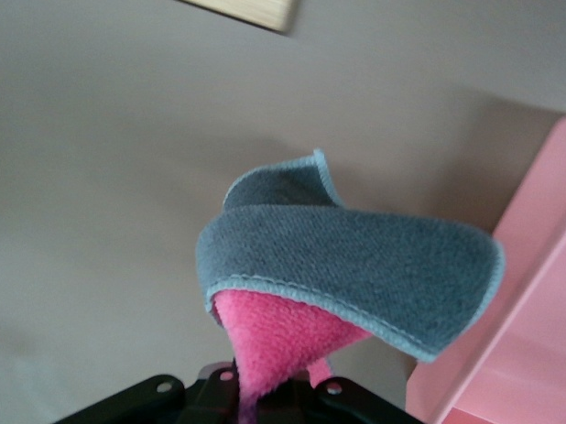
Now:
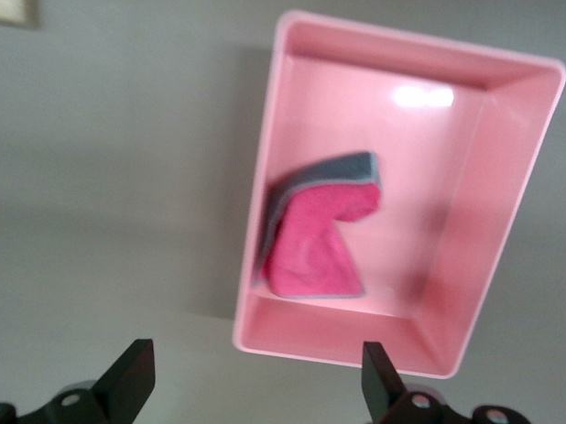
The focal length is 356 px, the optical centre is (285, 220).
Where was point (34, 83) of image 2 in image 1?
[261, 100]
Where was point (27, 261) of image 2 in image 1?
[191, 286]
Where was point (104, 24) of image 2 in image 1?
[379, 44]
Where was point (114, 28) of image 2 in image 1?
[389, 52]
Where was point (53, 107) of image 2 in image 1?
[275, 133]
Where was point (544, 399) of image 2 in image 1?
out of view
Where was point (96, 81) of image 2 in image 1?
[340, 114]
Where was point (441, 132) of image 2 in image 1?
out of view
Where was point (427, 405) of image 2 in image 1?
on the gripper
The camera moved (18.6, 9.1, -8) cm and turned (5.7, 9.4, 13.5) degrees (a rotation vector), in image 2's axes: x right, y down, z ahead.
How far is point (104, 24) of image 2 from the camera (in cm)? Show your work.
Match in image 1: (379, 44)
Lens distortion: small
Without the rotation = (379, 44) rotated by (-5.7, -9.4, -13.5) degrees = (280, 80)
Disparity in x = 280 - 104 = 176 px
Pixels from centre = 280 - 285 = -5 px
Depth = (focal length * move right - pixels from centre * move ahead) / disparity = (356 * 18.6 - (-5) * (-8)) / 176 = (6621.6 - 40) / 176 = 6581.6 / 176 = 37.4 cm
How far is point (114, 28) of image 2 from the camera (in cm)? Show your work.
Match in image 1: (389, 52)
Lens distortion: small
Without the rotation = (389, 52) rotated by (-5.7, -9.4, -13.5) degrees = (291, 85)
Disparity in x = 291 - 114 = 177 px
Pixels from centre = 291 - 285 = 6 px
Depth = (focal length * move right - pixels from centre * move ahead) / disparity = (356 * 18.6 - 6 * (-8)) / 177 = (6621.6 - (-48)) / 177 = 6669.6 / 177 = 37.7 cm
